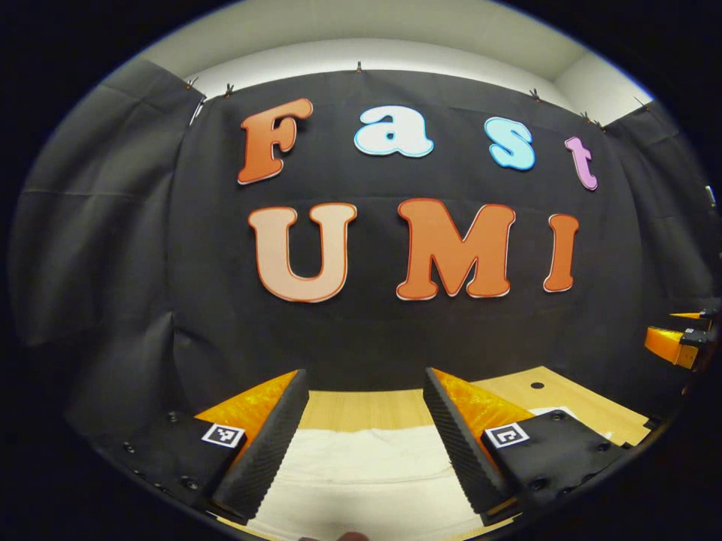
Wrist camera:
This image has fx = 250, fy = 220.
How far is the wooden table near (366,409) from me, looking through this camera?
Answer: 69.6 cm
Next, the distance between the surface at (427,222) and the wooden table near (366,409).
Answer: 71.0 cm
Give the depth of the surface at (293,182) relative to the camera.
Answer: 62.0 cm
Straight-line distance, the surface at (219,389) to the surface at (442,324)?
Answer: 82.6 cm
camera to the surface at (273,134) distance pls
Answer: 59.6 cm
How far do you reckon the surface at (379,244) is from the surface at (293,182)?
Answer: 31.6 cm
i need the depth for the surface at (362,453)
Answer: 47.2 cm
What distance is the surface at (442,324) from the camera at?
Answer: 66.6 cm
